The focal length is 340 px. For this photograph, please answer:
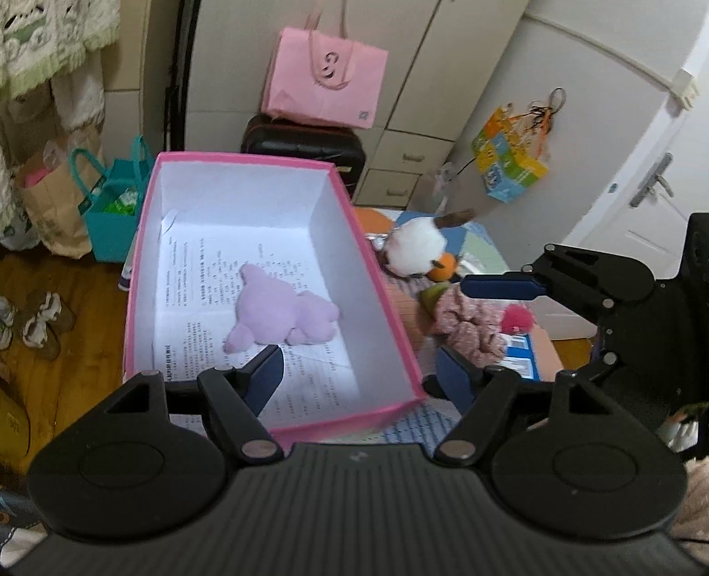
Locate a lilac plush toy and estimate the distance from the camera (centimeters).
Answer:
(280,317), 31.8 centimeters

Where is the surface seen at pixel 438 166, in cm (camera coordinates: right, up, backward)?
(36.4, 52.0, -136.3)

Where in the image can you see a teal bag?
[113,210]

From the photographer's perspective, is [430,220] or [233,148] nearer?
[430,220]

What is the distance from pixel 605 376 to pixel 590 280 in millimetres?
69

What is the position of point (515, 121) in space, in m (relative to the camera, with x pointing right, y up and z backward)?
(0.506, 0.517, -0.882)

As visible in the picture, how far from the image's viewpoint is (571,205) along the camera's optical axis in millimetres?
809

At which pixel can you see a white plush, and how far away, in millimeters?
[416, 249], 414 millimeters

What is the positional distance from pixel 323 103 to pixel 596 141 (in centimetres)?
78.3

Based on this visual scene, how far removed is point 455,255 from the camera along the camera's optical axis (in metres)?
0.525

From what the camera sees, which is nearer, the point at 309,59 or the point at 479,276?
the point at 479,276

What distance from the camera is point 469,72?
0.995m

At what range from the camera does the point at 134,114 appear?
0.845 meters

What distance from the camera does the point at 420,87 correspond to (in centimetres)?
101.1

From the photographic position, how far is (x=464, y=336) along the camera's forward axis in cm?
37.2

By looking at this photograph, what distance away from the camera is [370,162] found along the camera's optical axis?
1239mm

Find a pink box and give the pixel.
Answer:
(380, 283)

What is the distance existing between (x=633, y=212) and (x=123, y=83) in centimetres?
168.2

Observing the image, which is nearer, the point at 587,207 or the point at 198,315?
the point at 198,315

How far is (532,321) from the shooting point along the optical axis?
1.398 ft

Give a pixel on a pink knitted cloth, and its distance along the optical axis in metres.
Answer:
[466,328], 0.375 metres

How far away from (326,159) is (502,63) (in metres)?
0.815

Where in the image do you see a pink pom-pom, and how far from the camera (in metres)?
(516,319), 0.422 metres
